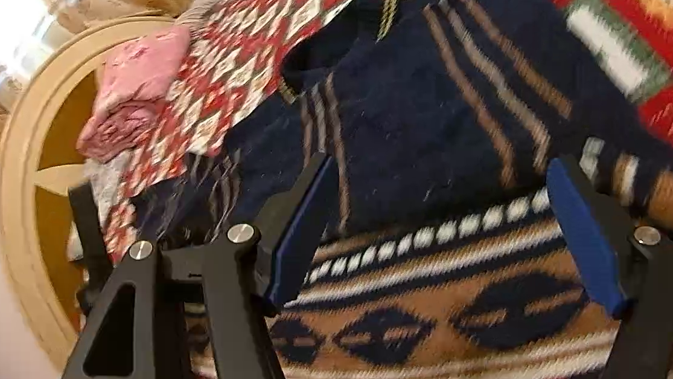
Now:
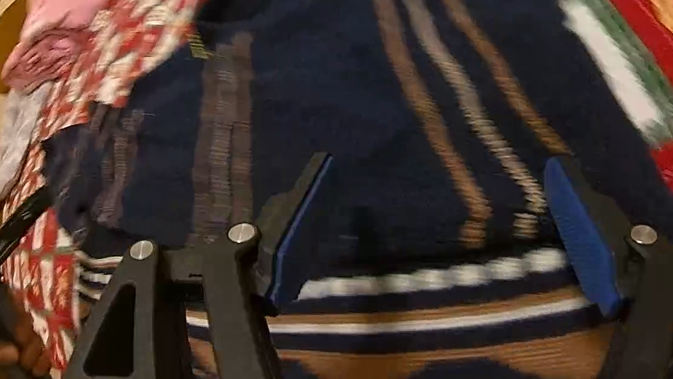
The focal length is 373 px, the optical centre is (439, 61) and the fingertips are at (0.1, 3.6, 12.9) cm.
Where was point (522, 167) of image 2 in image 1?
[543, 127]
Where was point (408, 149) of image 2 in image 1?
[462, 129]
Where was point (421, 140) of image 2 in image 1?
[471, 121]
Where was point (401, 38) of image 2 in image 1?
[451, 55]
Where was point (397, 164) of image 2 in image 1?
[454, 141]
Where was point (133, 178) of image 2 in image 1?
[238, 205]
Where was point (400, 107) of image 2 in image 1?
[456, 102]
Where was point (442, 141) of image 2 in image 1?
[486, 119]
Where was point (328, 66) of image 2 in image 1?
[397, 86]
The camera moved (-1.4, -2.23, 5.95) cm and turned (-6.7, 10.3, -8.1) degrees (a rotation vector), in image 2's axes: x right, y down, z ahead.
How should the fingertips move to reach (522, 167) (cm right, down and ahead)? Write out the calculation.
Match in image 1: (543, 127)
Lens distortion: small
Without the rotation = (543, 127) rotated by (6.7, -10.3, 8.1) degrees = (466, 90)
Disparity in y = 90 - 167 = -77 px
Pixels from centre = 90 - 61 = 29 px
Depth = (focal length * move down - pixels from centre * move ahead) / disparity = (373 * (-2.23) - 29 * 5.95) / (-77) = (-831.79 - 172.55) / (-77) = -1004.34 / (-77) = 13.0 cm
Right of the camera ≈ 3.0 cm
Down from the camera ≈ 3.9 cm
From the fingertips = (right, down, depth) - fingertips = (3.0, 3.9, 13.0) - (0.1, 3.6, 12.9) = (2.9, 0.3, 0.1) cm
Between the fingers? maybe
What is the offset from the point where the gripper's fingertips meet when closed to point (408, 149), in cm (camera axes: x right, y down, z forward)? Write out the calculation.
Match in image 1: (462, 129)
Lens distortion: small
Without the rotation = (462, 129) rotated by (6.7, -10.3, 8.1) degrees = (388, 83)
Disparity in y = 83 - 149 = -66 px
Pixels from centre = 83 - 61 = 22 px
Depth = (focal length * move down - pixels from centre * move ahead) / disparity = (373 * (-2.23) - 22 * 5.95) / (-66) = (-831.79 - 130.9) / (-66) = -962.69 / (-66) = 14.6 cm
Right of the camera = (x - centre x) * depth / focal length = (408 - 439) * 14.6 / 373 = -1.2 cm
Down from the camera = (y - centre y) * depth / focal length = (149 - 61) * 14.6 / 373 = 3.4 cm
From the fingertips = (right, down, depth) - fingertips = (-1.2, 3.4, 14.6) - (0.1, 3.6, 12.9) = (-1.3, -0.2, 1.7) cm
Between the fingers? no
